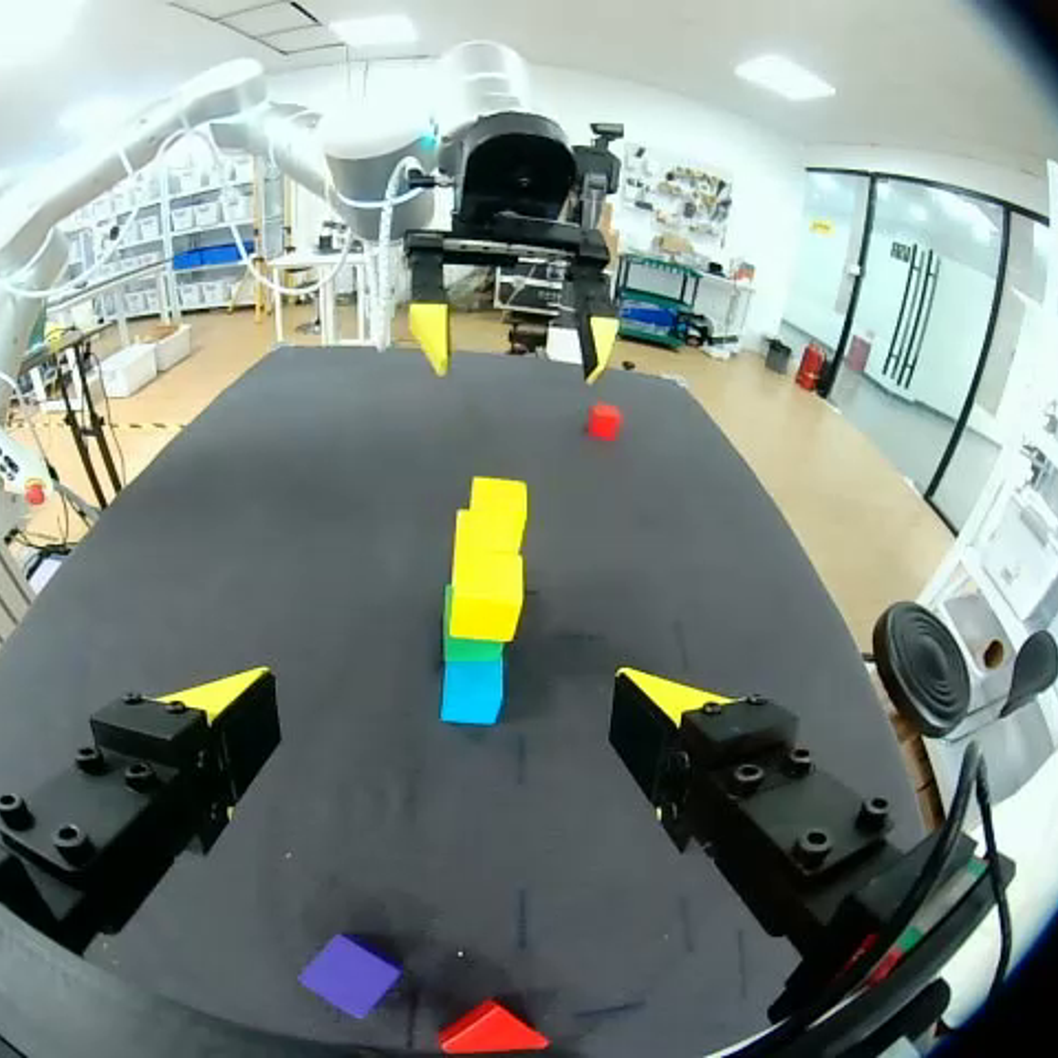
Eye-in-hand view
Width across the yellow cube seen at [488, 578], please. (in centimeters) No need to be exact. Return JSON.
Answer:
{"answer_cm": 3}
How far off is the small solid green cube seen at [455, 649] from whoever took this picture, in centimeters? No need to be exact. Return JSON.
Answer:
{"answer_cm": 23}
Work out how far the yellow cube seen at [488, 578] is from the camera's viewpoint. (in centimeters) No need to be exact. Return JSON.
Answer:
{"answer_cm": 21}
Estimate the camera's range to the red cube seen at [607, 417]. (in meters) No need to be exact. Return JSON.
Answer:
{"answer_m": 0.49}
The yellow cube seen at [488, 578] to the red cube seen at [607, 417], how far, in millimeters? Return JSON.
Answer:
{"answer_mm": 351}
